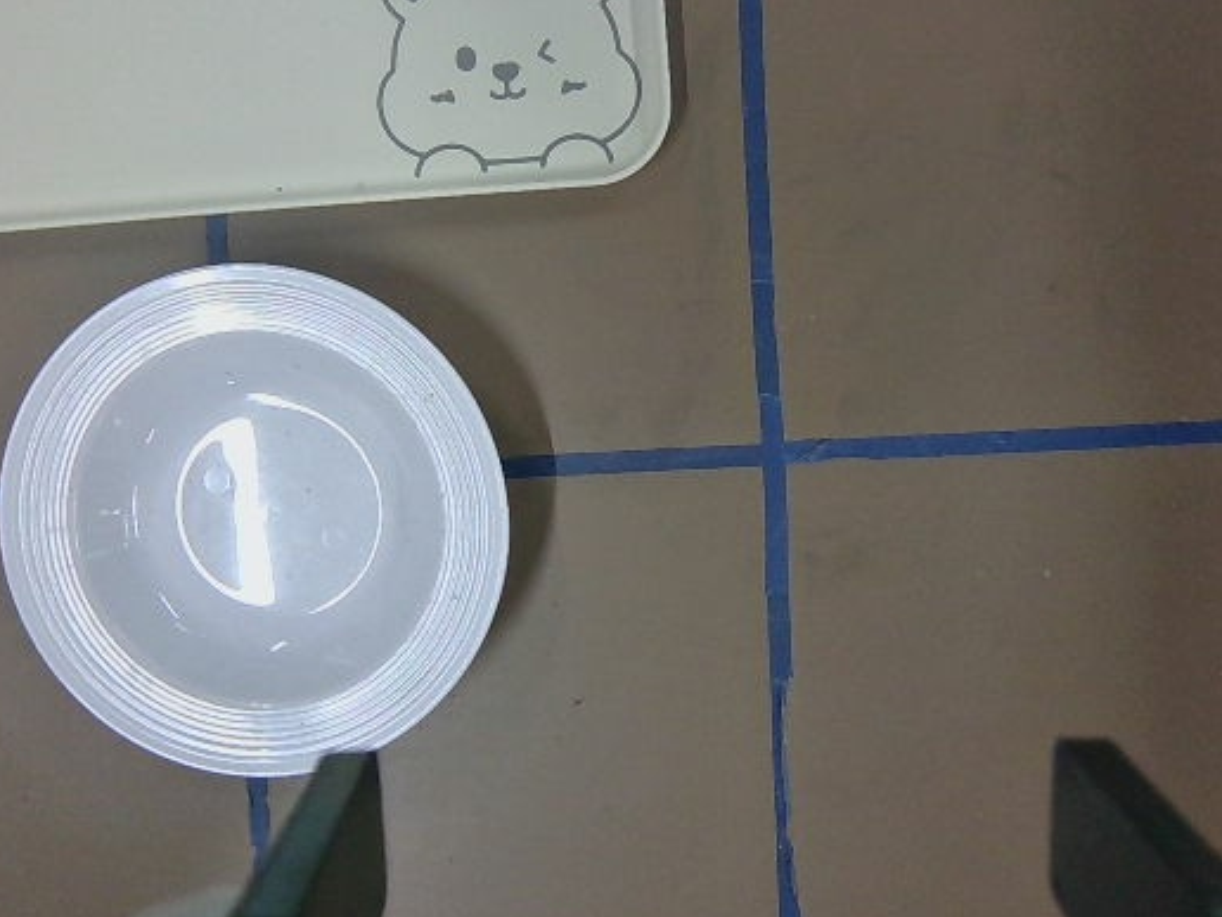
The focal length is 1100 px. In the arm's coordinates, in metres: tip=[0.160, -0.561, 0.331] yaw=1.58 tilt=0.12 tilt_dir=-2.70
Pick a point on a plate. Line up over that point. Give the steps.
Plate: at (252, 515)
Spot straight below the gripper: (697, 499)
Gap right in the image ≈ -0.203 m
Gap up in the image ≈ -0.003 m
Image right, in the arm's axes = (cos(yaw), sin(yaw)) = (cos(1.58), sin(1.58)) = (-0.009, 1.000)
Image up, in the arm's axes = (-sin(yaw), cos(yaw)) = (-1.000, -0.009)
Move = gap right × image right + gap up × image up = -0.203 × (-0.009, 1.000) + (-0.003) × (-1.000, -0.009) = (0.005, -0.203) m
Goal = tip + move = (0.160, -0.561) + (0.005, -0.203) = (0.165, -0.764) m
Distance to move = √(0.005² + (-0.203)²) = 0.203 m
Lined up before the move (within 0.02 m)? 0.203 ≥ 0.02, so no
